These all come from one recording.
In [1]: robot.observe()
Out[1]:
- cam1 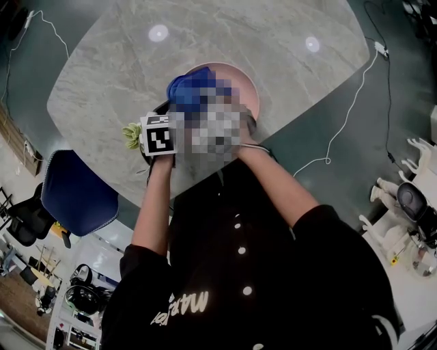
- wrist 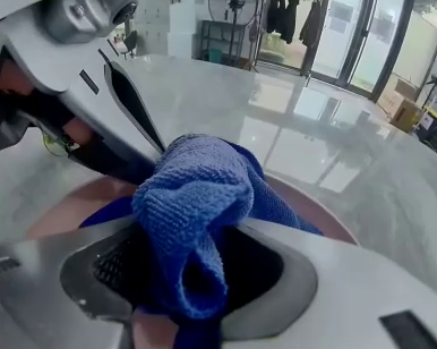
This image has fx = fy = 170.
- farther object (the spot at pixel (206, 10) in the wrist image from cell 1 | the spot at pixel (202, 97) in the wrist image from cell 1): the spot at pixel (206, 10) in the wrist image from cell 1
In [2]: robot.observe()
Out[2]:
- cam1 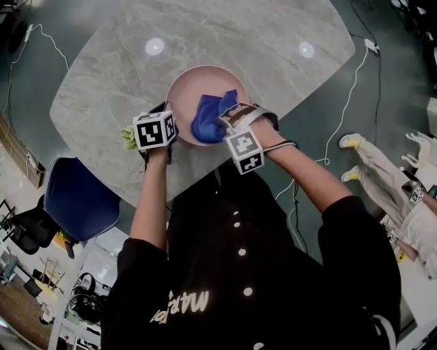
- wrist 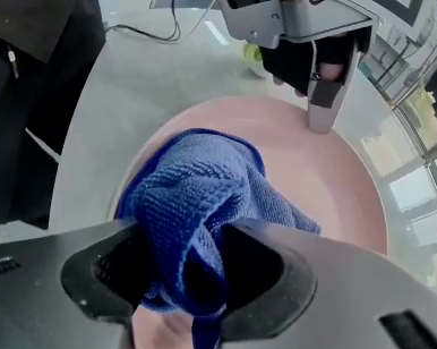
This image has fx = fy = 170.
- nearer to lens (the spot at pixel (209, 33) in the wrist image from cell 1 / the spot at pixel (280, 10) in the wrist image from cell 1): the spot at pixel (280, 10) in the wrist image from cell 1
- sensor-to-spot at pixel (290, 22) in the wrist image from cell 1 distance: 188 centimeters
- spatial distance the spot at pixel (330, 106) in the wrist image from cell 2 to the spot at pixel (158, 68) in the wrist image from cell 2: 21 centimeters
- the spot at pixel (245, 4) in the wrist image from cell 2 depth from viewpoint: 9 centimeters
